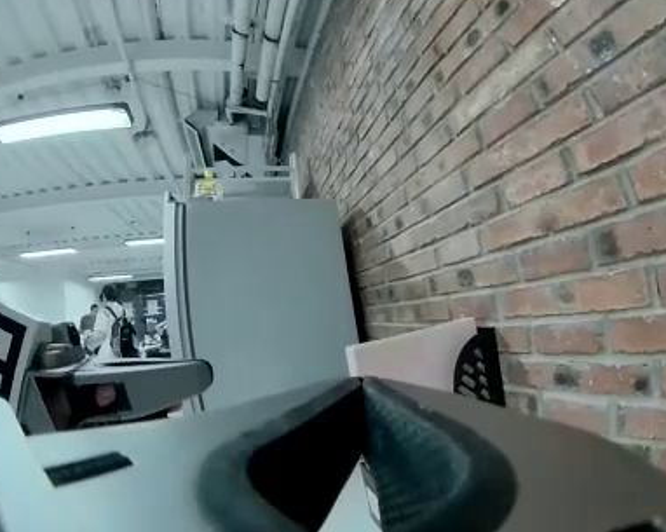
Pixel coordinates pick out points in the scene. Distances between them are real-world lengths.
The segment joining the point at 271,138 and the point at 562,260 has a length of 2074mm.
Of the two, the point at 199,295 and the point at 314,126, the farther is the point at 314,126.
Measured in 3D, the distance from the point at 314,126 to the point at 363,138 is 618mm.
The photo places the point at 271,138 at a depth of 1919mm.
